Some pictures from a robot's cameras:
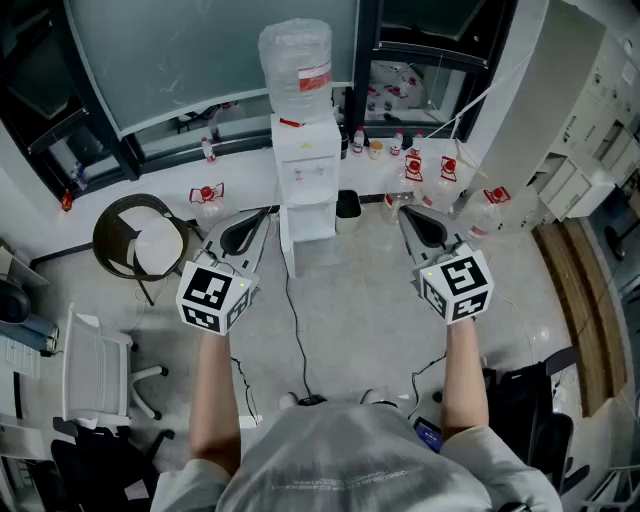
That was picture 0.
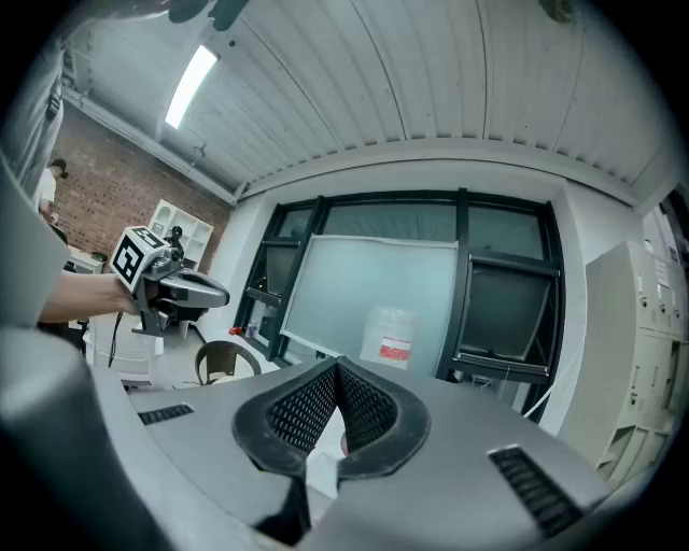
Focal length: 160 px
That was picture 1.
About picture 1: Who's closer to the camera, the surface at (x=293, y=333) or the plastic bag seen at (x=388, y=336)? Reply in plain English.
Between the plastic bag seen at (x=388, y=336) and the surface at (x=293, y=333), the nearer to the camera turns out to be the plastic bag seen at (x=388, y=336).
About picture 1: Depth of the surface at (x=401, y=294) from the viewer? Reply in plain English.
The depth of the surface at (x=401, y=294) is 1.34 metres.
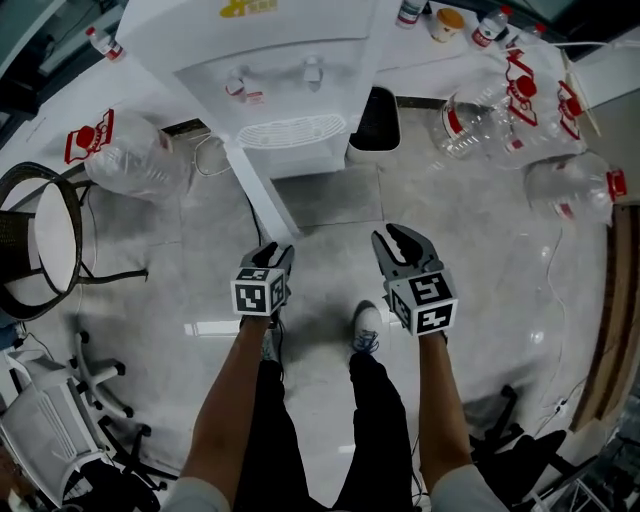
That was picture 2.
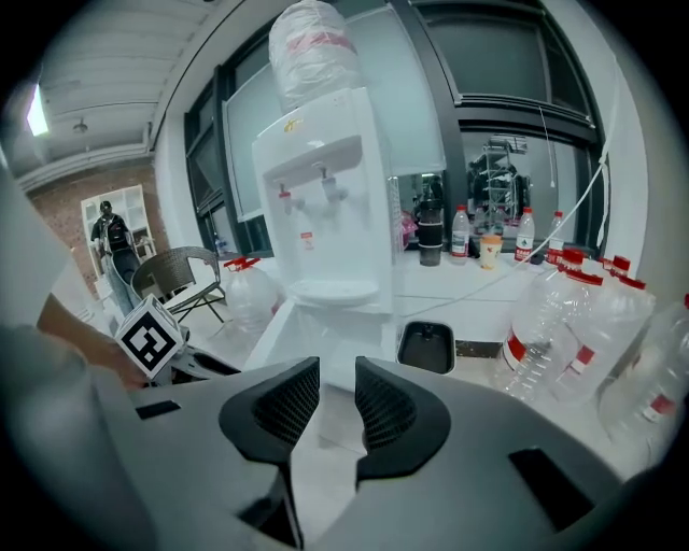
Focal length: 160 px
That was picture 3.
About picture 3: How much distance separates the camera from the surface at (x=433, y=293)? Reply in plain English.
The surface at (x=433, y=293) appears at a camera distance of 0.54 metres.
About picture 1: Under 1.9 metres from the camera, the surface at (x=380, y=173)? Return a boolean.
True
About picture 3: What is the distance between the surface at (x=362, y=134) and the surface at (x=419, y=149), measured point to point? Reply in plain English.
The distance from the surface at (x=362, y=134) to the surface at (x=419, y=149) is 0.68 metres.
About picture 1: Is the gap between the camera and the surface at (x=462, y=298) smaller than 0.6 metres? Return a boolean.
False
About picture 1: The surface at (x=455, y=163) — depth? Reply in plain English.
The surface at (x=455, y=163) appears at a camera distance of 1.06 metres.
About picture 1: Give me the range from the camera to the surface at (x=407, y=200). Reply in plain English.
Relative to the camera, the surface at (x=407, y=200) sits at a depth of 1.60 metres.
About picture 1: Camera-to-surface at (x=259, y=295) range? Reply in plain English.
The surface at (x=259, y=295) is at a depth of 2.05 metres.
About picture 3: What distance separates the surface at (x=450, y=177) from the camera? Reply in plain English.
The distance between the lens and the surface at (x=450, y=177) is 0.56 metres.
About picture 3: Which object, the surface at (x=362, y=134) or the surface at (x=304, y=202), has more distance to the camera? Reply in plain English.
Given the surface at (x=362, y=134) and the surface at (x=304, y=202), the farther one from the lens is the surface at (x=304, y=202).
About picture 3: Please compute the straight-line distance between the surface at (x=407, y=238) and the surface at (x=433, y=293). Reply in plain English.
The Euclidean distance from the surface at (x=407, y=238) to the surface at (x=433, y=293) measures 0.24 metres.
